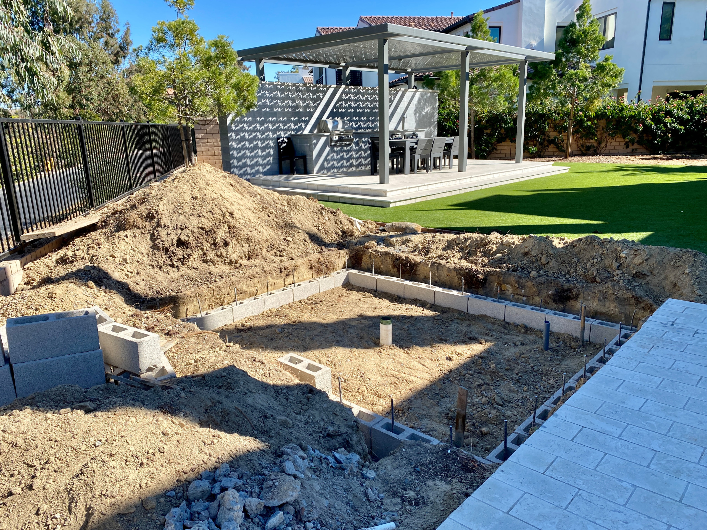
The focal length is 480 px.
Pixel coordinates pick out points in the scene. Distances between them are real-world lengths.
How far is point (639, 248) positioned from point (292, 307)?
12.5 feet

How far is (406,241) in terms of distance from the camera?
6602mm

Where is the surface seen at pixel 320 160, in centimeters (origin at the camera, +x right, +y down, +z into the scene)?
(-98, -309, 1423)

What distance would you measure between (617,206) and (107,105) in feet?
75.7

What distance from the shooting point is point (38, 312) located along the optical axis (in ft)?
13.4

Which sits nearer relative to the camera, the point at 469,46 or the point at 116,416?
the point at 116,416

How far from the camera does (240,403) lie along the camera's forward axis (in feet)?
8.95

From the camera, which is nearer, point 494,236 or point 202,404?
point 202,404

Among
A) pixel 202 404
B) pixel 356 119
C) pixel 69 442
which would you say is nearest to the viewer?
pixel 69 442

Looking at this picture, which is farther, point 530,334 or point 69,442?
point 530,334

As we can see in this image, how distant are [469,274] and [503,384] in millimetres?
1920

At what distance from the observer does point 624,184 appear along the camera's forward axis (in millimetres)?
11602

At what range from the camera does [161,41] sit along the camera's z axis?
10156 mm

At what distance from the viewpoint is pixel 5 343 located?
3113 millimetres

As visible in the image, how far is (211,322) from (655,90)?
26.8m

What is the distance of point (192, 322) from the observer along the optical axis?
16.0 feet

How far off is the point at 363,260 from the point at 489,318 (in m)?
2.09

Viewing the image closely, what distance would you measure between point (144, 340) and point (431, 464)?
2.03 metres

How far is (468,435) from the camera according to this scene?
3230 millimetres

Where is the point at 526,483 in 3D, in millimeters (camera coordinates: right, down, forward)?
(736, 927, 2039)

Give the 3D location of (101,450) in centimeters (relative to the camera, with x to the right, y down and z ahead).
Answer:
(-111, 81, 211)

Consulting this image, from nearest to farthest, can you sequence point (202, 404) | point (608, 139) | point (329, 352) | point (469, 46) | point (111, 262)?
point (202, 404), point (329, 352), point (111, 262), point (469, 46), point (608, 139)

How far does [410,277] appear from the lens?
6168 mm
